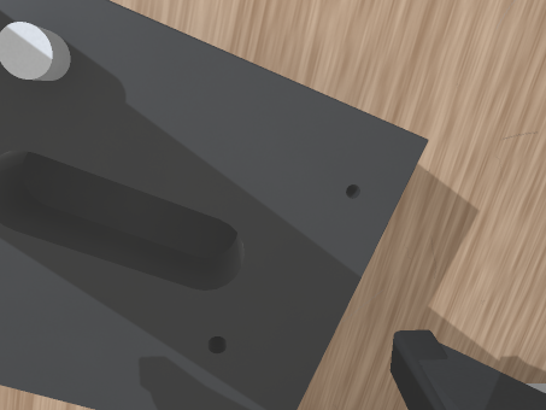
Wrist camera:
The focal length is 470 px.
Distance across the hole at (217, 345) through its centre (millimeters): 7
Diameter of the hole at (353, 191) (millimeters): 5
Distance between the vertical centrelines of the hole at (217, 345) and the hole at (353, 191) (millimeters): 76
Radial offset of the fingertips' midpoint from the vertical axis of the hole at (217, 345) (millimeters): 27
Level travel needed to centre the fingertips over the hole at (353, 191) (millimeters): 66
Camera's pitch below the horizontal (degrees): 75
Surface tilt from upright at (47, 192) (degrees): 90
